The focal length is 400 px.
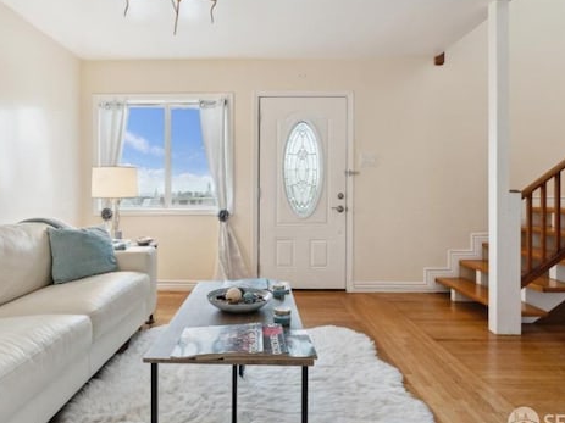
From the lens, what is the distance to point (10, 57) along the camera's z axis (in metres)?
2.94

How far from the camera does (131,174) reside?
11.1 feet

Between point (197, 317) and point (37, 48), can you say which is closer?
point (197, 317)

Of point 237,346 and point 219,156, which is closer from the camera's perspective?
point 237,346

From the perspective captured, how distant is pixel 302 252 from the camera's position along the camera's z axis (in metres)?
4.39

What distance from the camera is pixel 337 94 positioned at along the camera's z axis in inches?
172

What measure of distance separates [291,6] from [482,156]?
2598mm

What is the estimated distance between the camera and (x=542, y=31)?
14.7ft

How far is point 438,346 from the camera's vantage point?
9.40ft

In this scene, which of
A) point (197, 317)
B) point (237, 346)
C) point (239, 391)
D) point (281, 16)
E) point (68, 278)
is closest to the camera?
point (237, 346)

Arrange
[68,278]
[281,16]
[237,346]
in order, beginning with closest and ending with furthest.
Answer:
1. [237,346]
2. [68,278]
3. [281,16]

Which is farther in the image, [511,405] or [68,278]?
[68,278]

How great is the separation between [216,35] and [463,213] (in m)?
3.08

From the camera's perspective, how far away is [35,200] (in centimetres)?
335

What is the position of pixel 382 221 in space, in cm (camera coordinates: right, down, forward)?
(105, 10, 441)

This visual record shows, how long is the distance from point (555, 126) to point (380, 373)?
11.9 ft

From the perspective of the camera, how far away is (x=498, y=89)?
3.11 metres

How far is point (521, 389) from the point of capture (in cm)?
225

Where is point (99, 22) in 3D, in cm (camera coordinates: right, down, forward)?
(-153, -158, 326)

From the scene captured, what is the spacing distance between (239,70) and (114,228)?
211 cm

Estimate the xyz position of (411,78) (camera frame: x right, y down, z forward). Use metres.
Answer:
(1.35, -1.40, 4.40)

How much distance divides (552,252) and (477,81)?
1968 millimetres

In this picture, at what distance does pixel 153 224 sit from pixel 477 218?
11.3 feet
